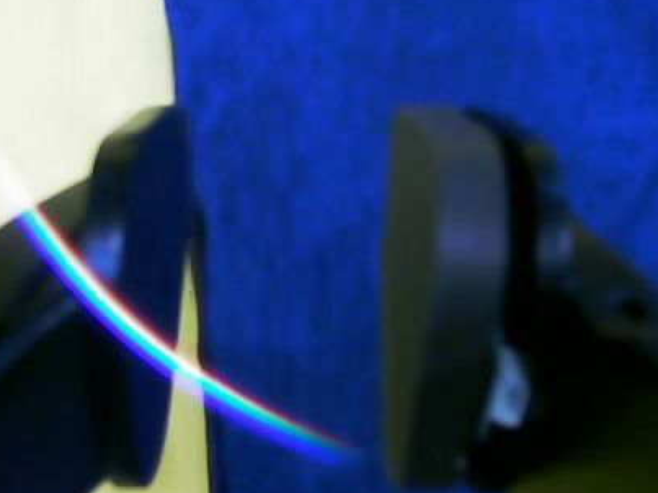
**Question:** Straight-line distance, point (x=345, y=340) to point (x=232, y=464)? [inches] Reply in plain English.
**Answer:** That's roughly 1.5 inches.

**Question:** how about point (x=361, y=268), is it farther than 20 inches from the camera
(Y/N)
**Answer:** N.

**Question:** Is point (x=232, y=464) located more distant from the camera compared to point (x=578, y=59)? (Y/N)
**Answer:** N.

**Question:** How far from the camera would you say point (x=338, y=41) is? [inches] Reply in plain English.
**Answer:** About 7.9 inches from the camera.

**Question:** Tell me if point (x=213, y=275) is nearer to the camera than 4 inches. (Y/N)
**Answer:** N.

